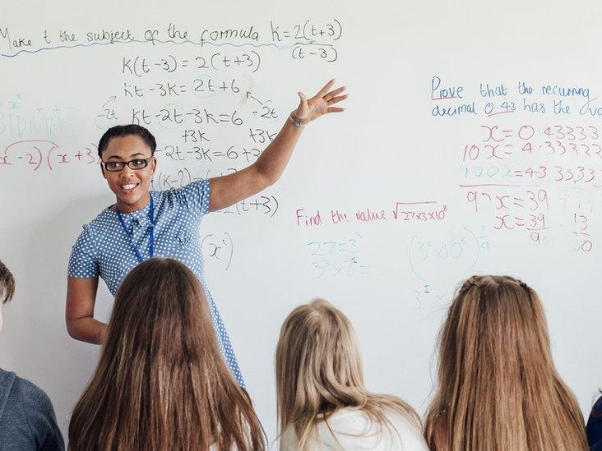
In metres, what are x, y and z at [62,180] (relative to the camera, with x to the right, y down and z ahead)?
(-0.82, -0.16, 2.44)

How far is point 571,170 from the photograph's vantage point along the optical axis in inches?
101

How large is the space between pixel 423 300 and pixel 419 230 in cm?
25

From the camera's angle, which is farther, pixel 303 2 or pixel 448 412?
pixel 303 2

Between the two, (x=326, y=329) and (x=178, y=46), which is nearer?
(x=326, y=329)

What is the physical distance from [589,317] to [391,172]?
2.92 ft

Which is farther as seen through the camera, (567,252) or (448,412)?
(567,252)

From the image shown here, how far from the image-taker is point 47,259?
244 cm

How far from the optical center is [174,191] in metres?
2.29

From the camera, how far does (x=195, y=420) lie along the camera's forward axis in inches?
56.0

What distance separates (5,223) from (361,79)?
133cm

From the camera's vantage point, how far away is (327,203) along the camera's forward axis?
2.48m

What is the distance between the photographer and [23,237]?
2431 mm

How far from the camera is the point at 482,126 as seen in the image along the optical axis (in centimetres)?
254

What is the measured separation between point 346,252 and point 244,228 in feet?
1.20

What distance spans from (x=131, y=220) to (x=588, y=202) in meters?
1.60

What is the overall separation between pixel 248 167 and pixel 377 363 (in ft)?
2.73

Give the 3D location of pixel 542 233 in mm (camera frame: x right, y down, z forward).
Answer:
(861, 29, 2560)

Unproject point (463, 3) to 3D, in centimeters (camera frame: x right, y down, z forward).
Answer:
(58, -79, 256)

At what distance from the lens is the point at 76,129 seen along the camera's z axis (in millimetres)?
2430

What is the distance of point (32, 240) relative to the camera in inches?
95.8
